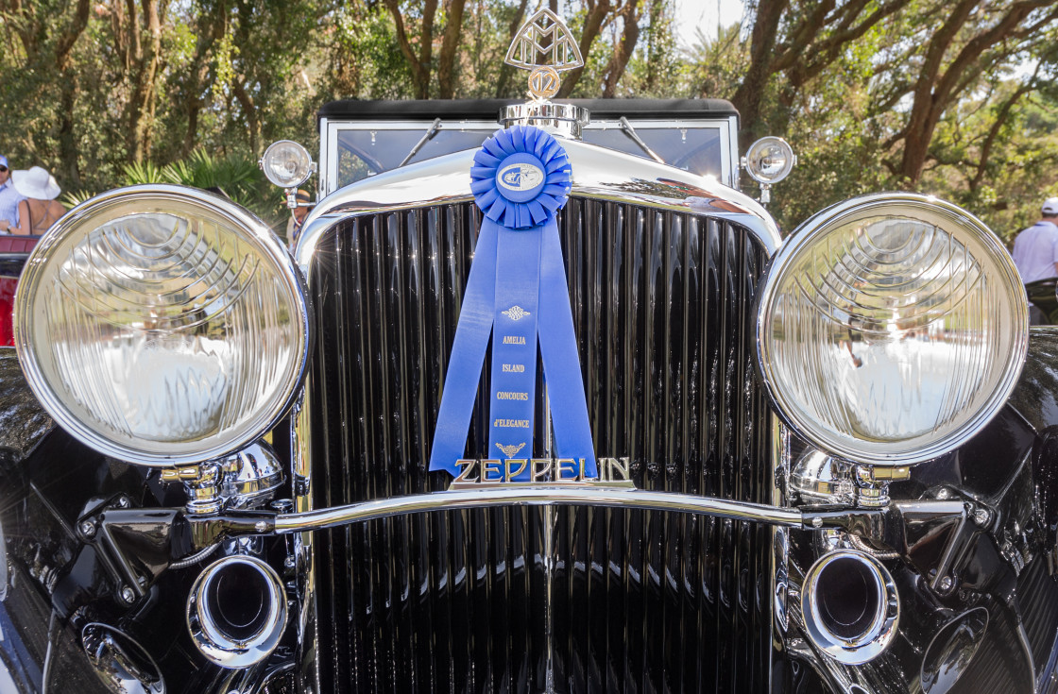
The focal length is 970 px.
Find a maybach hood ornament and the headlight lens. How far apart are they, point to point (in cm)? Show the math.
Maybach hood ornament: at (544, 53), depth ≈ 135.9 cm
Headlight lens: at (161, 324), depth ≈ 115.7 cm
Gap in the image plane ≈ 59.7 cm
Depth gap = 135.9 − 115.7 = 20.2 cm
Distance = √(gap in the image plane² + depth gap²) = √(59.7² + 20.2²) = 63.0 cm
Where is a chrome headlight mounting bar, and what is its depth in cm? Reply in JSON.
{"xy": [571, 494], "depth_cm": 118.7}
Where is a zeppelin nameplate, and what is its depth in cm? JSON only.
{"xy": [543, 473], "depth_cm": 127.4}
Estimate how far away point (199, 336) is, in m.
1.160
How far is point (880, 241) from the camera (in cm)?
118.2
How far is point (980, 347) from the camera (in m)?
1.168
